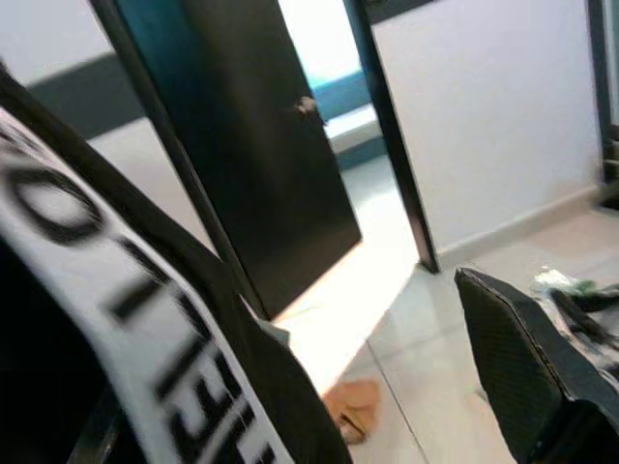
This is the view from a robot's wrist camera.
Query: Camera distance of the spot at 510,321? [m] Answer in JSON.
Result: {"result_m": 0.081}
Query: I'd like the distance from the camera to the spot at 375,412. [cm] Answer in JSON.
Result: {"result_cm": 101.6}
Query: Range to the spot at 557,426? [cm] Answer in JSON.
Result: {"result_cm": 6.9}
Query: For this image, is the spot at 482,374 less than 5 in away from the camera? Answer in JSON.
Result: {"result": true}
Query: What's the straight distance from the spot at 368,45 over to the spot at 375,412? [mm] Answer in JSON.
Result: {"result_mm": 1064}
